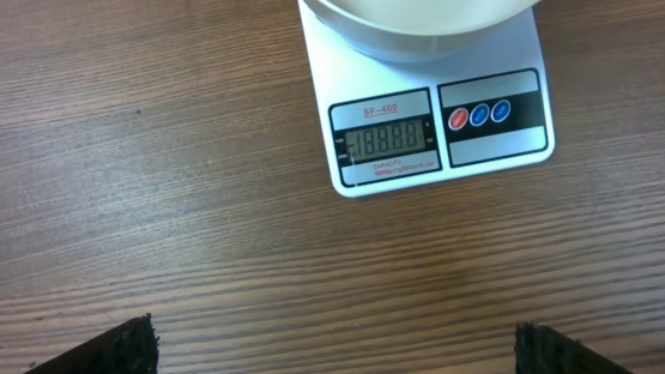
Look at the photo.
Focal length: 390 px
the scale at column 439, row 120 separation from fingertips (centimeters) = 19.5
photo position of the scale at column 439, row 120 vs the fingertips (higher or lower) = higher
